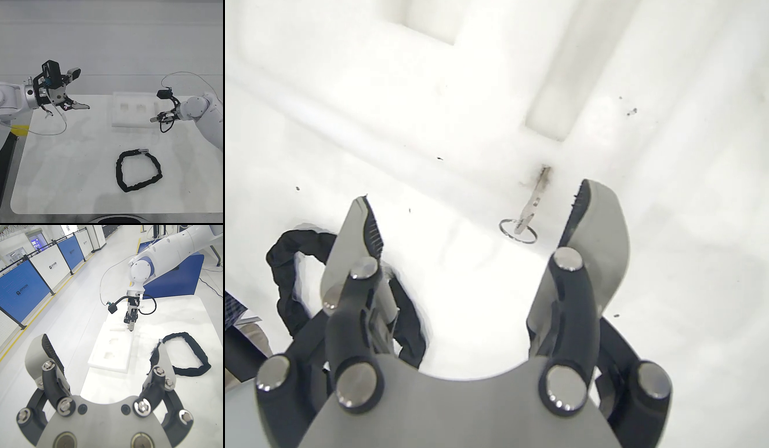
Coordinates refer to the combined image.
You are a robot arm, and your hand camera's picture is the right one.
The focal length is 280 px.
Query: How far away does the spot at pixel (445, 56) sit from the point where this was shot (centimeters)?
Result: 13.2
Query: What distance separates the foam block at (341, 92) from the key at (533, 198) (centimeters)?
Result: 13.6
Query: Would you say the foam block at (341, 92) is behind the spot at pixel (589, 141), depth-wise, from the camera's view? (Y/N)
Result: Y
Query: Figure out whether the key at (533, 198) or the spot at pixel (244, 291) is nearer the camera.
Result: key at (533, 198)
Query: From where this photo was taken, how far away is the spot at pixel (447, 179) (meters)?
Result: 0.159
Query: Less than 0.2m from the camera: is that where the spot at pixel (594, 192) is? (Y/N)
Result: Y
